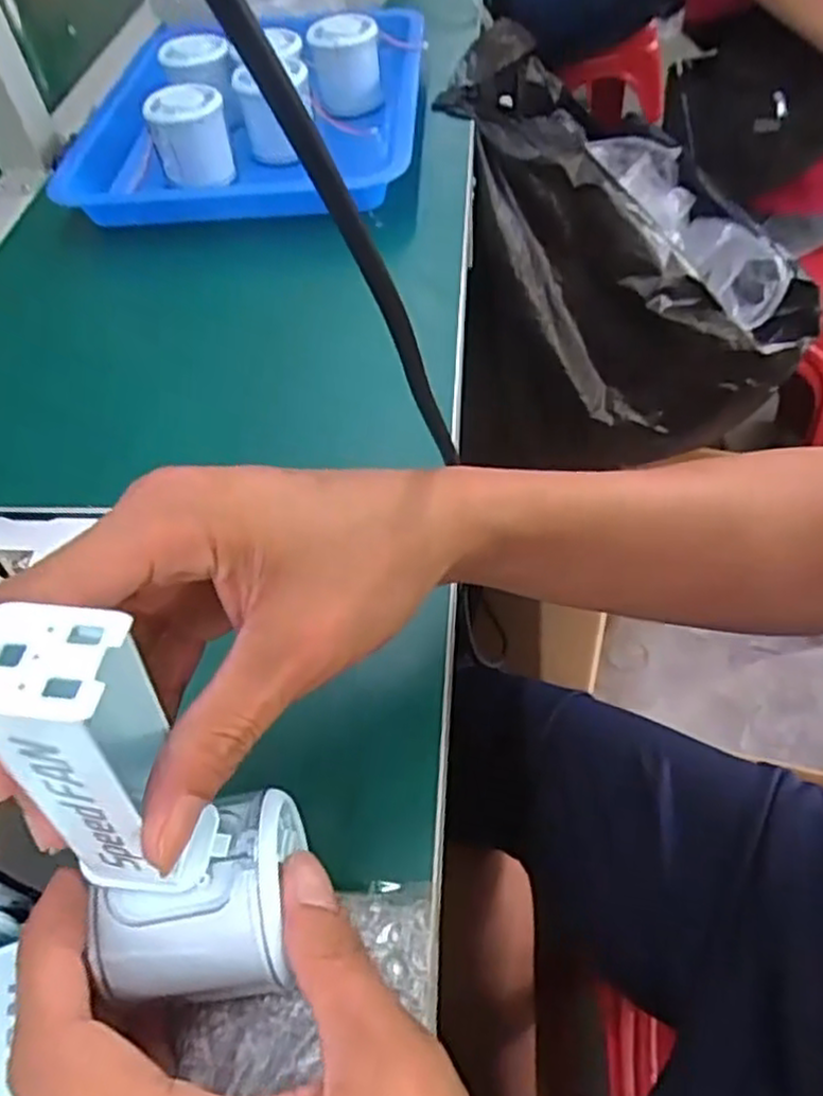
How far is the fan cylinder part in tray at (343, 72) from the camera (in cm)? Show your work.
Edge pixels: (345, 13), (345, 119)
True size ≈ 8.7 cm
Apparent size = 119 − 13 = 106 px
Focal length ≈ 770 px
Depth = focal length × true size ÷ apparent size = 770 × 8.7 ÷ 106 = 63.2 cm
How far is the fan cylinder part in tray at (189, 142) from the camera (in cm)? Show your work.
Edge pixels: (189, 83), (189, 188)
True size ≈ 7.8 cm
Apparent size = 188 − 83 = 105 px
Depth = focal length × true size ÷ apparent size = 770 × 7.8 ÷ 105 = 57.2 cm
